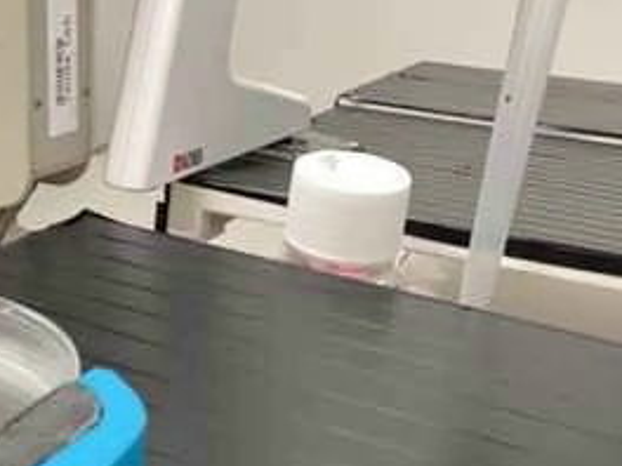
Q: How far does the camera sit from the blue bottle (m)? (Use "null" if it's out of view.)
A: null
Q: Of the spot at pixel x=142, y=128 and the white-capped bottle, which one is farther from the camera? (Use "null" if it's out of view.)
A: The spot at pixel x=142, y=128
